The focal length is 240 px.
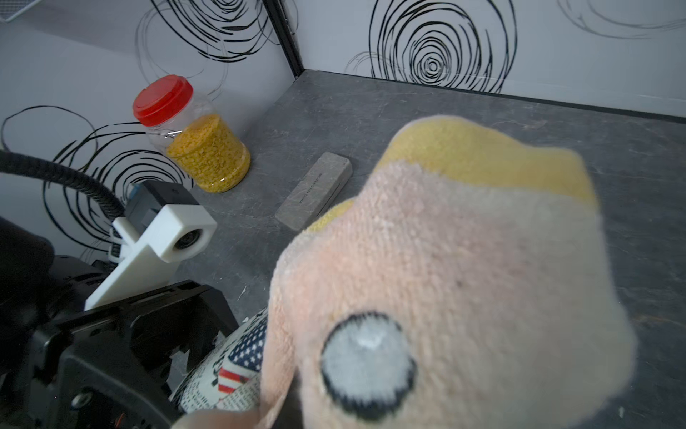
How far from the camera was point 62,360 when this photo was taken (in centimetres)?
12.2

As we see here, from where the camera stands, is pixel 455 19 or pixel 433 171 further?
pixel 455 19

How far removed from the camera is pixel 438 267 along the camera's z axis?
0.054 metres

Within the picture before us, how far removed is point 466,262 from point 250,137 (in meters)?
0.669

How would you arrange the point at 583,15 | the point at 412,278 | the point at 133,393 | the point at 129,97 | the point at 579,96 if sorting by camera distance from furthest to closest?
the point at 129,97 > the point at 579,96 > the point at 583,15 > the point at 133,393 > the point at 412,278

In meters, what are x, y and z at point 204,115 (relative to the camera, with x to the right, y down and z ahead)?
(-0.255, -0.177, 0.465)

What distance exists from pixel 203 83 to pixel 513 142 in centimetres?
71.7

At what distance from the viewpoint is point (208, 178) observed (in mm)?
516

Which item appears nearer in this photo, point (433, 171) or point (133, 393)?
point (433, 171)

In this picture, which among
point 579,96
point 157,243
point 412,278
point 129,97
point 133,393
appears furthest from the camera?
point 129,97

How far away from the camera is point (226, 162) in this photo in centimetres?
51.2

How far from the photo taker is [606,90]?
1.271 ft

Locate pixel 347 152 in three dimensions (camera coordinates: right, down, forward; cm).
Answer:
(2.4, -11.9, 50.4)

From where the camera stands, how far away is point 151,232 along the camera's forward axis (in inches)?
6.01

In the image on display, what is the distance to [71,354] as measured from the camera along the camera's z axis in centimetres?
12.3

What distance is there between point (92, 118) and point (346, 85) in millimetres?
553

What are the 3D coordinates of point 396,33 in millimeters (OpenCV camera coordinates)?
(134, -375, 535)

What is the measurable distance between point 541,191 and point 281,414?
0.086 m

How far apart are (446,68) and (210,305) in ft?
1.947

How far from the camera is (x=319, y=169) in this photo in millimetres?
454

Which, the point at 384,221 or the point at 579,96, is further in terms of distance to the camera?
the point at 579,96

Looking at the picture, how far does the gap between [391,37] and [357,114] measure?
178 mm

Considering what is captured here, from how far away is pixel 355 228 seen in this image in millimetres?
66
